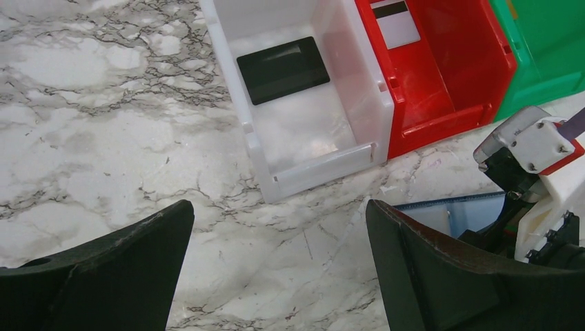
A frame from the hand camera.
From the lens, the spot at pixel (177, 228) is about 0.128 m away.
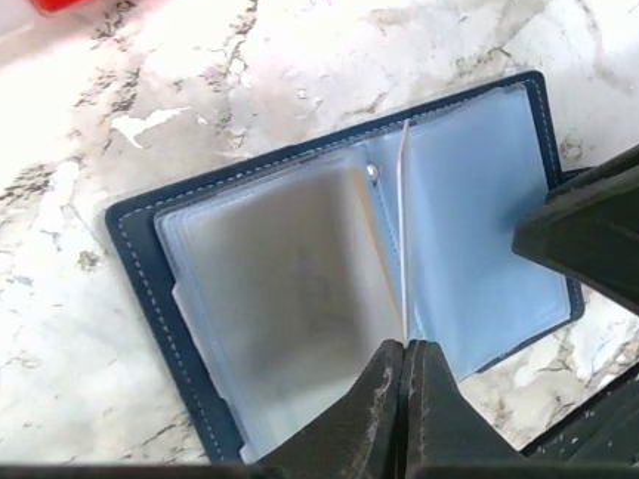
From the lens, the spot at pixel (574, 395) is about 0.270 m away.
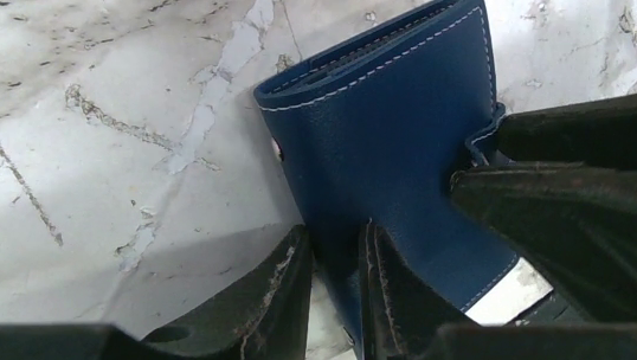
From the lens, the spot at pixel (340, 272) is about 0.149 m away.
